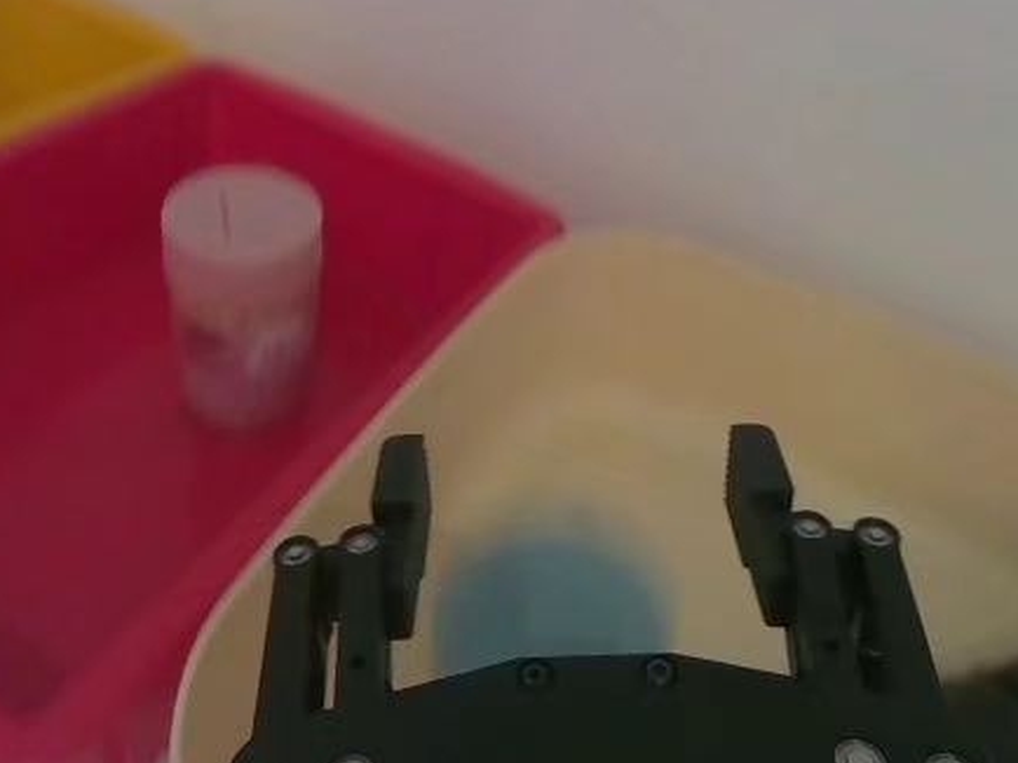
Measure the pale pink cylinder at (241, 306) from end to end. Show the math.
Real size ≈ 9.2 cm
Endpoints: (241, 165), (241, 430)
Apparent size = 430 - 165 = 265 px
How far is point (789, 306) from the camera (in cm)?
34.0
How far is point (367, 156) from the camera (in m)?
0.375
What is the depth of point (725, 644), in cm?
30.1
